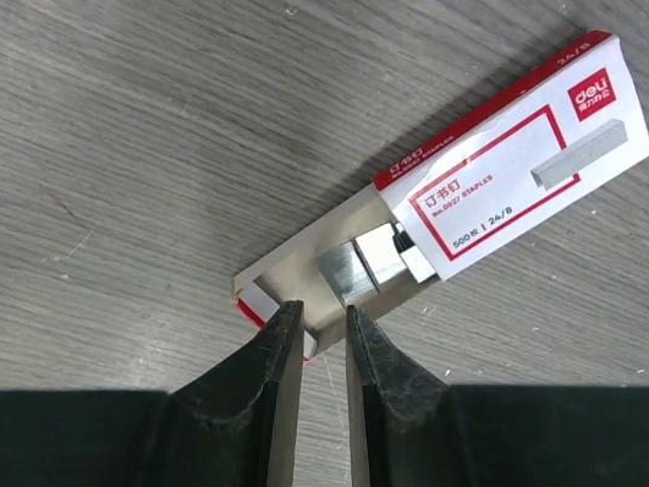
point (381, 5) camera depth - 4.6 in
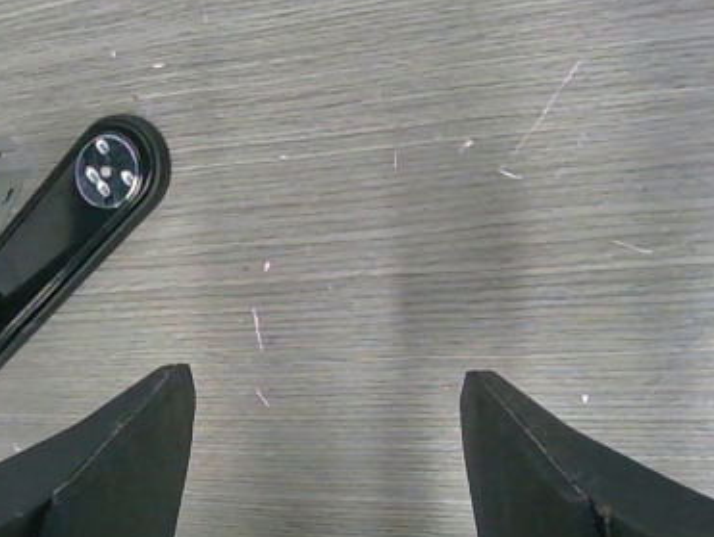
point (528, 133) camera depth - 10.3 in
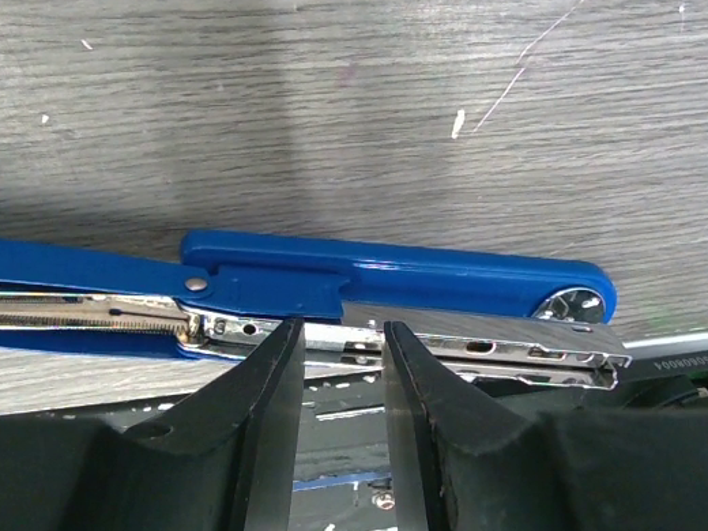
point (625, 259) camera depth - 7.5 in
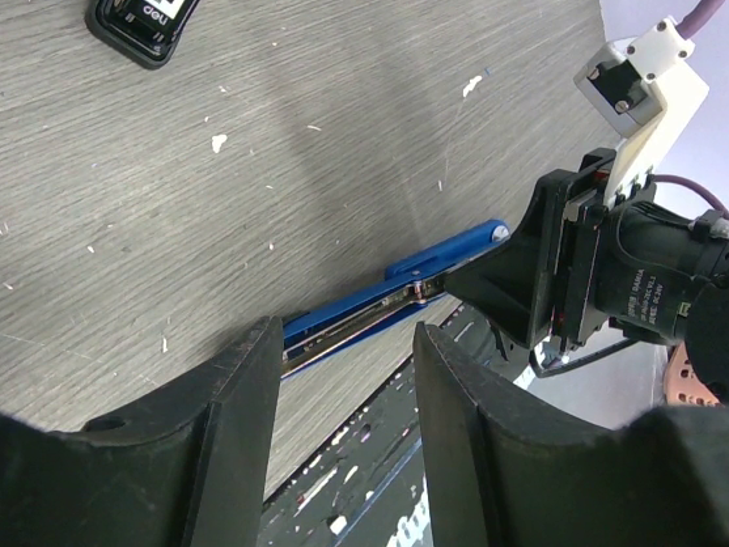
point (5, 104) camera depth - 7.8 in
